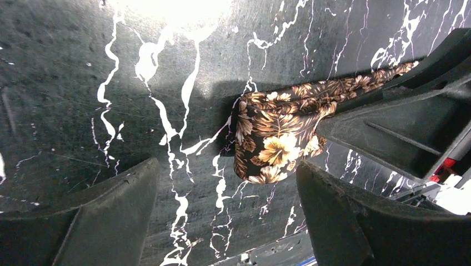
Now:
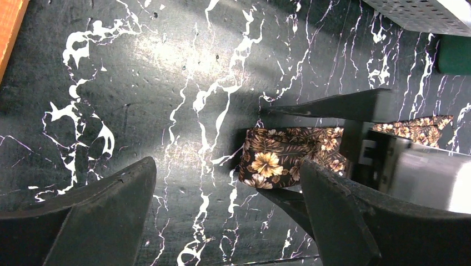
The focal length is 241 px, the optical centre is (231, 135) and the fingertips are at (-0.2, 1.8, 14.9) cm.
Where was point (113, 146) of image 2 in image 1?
[2, 163]
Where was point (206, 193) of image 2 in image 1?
[182, 194]
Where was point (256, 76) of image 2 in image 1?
[240, 6]
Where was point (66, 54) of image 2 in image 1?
out of view
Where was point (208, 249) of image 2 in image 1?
[195, 252]
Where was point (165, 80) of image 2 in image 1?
[69, 31]
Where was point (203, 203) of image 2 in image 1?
[179, 206]
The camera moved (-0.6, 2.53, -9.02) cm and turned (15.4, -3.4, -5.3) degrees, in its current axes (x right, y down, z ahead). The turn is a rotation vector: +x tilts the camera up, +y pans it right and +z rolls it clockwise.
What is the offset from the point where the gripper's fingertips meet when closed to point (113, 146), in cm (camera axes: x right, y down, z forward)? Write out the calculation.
In image 1: (2, 163)
Lens distortion: small
With the camera's turn undone = (2, 163) rotated by (-15.4, 3.4, 5.3) degrees = (12, 207)
Parallax in x = 12 - 113 = -101 px
Pixels from centre = 12 - 231 = -219 px
Depth = (focal length × move right - pixels from centre × move ahead) / parallax = (241 × (-0.6) - (-219) × (-9.02)) / (-101) = (-144.6 - 1975.38) / (-101) = -2119.98 / (-101) = 21.0 cm
Right of the camera = (x - centre x) × depth / focal length = (113 - 231) × 21.0 / 241 = -10.3 cm
Down from the camera = (y - centre y) × depth / focal length = (146 - 135) × 21.0 / 241 = 1.0 cm
Offset = (right, down, depth) - fingertips = (-10.3, 1.0, 21.0) - (-0.2, 1.8, 14.9) = (-10.1, -0.8, 6.1) cm
Between the fingers? no
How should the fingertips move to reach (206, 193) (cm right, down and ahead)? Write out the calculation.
In image 1: (182, 194)
Lens distortion: small
With the camera's turn undone = (182, 194) rotated by (-15.4, 3.4, 5.3) degrees = (183, 263)
Parallax in y = 263 - 193 = 70 px
Pixels from centre = 263 - 135 = 128 px
Depth = (focal length × move down - pixels from centre × move ahead) / parallax = (241 × 2.53 - 128 × (-9.02)) / 70 = (609.73 - (-1154.56)) / 70 = 1764.29 / 70 = 25.2 cm
Right of the camera = (x - centre x) × depth / focal length = (206 - 231) × 25.2 / 241 = -2.6 cm
Down from the camera = (y - centre y) × depth / focal length = (193 - 135) × 25.2 / 241 = 6.1 cm
Offset = (right, down, depth) - fingertips = (-2.6, 6.1, 25.2) - (-0.2, 1.8, 14.9) = (-2.4, 4.3, 10.3) cm
Between the fingers? no
